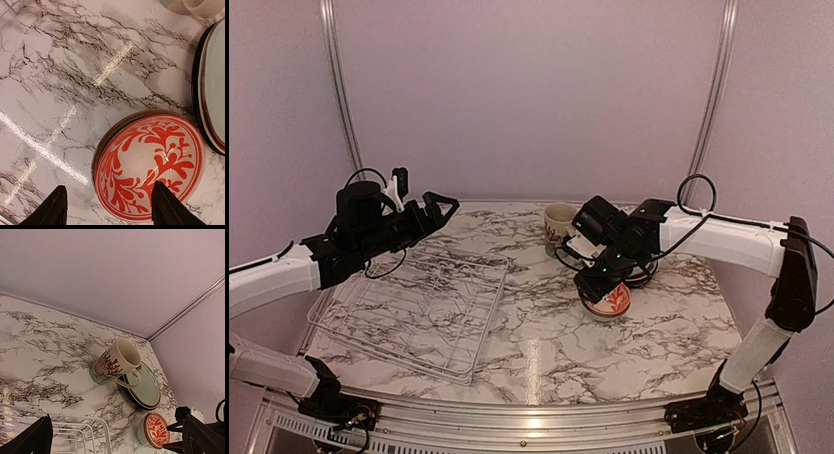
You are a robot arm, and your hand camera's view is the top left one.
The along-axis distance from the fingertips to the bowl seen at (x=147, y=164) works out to 7.4 centimetres.
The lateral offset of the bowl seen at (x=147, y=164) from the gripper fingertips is 4.9 centimetres to the right.
